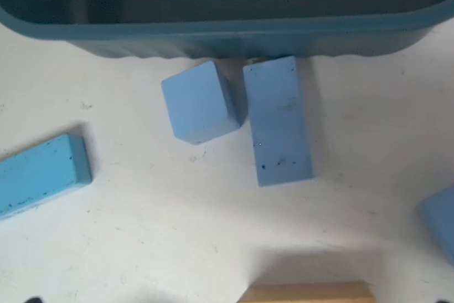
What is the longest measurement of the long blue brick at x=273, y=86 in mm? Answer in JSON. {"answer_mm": 59}
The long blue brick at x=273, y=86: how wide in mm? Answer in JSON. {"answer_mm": 28}
